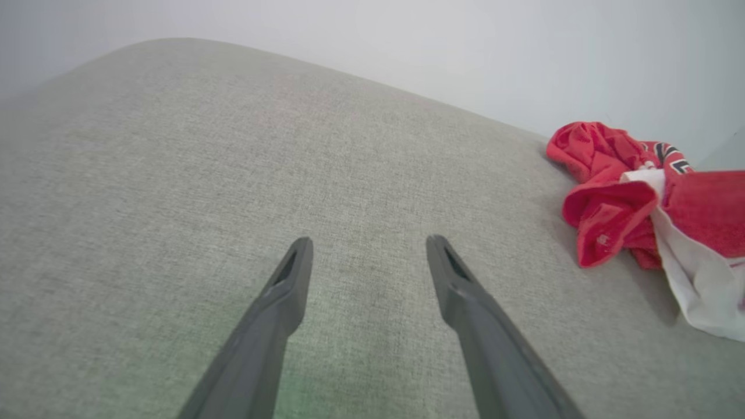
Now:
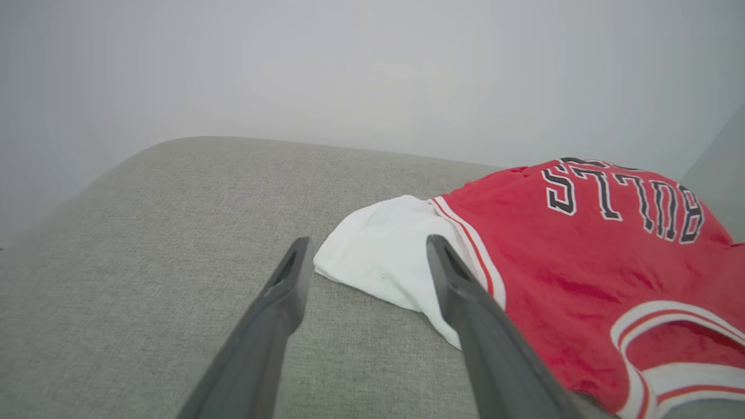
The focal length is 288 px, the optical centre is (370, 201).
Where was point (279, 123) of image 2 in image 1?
[287, 43]
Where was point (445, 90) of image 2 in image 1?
[468, 36]
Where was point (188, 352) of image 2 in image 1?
[168, 221]
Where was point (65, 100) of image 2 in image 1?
out of view
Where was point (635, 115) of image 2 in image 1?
[652, 100]
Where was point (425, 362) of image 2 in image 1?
[414, 268]
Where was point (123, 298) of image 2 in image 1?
[101, 164]
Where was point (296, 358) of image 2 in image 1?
[283, 243]
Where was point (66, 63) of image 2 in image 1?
out of view
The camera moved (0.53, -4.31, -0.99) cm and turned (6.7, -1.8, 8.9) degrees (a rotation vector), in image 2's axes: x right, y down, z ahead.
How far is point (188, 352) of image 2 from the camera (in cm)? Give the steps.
Same point in image 1: (168, 221)
Lens distortion: small
Corrected for the turn = (168, 221) rotated by (-6.7, 1.8, -8.9) degrees = (185, 285)
Shift in y = 285 - 352 = -67 px
Pixels from centre = 285 - 201 = 84 px
Depth = (focal length * move down - pixels from centre * move ahead) / shift = (288 * (-4.31) - 84 * (-0.99)) / (-67) = (-1241.28 - (-83.16)) / (-67) = -1158.12 / (-67) = 17.3 cm
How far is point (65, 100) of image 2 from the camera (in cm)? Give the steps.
Same point in image 1: out of view, so can't triangulate
Estimated depth ≈ 50.2 cm
